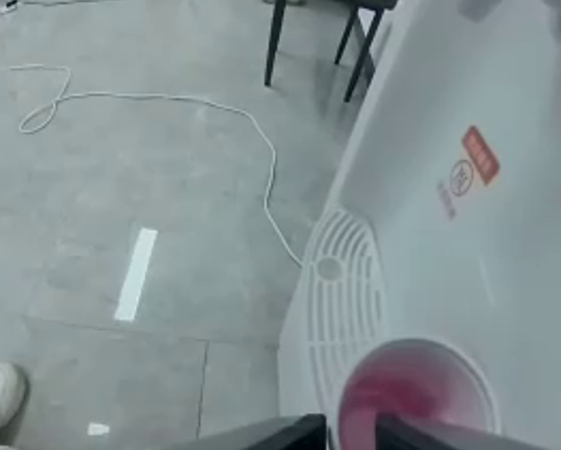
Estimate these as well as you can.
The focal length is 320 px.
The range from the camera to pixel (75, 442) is 48.7 cm.
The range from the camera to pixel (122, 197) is 83.0 cm.
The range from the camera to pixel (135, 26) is 145.6 cm.
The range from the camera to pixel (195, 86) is 117.8 cm.
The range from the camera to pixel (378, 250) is 24.0 cm.
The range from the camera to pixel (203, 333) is 64.4 cm.
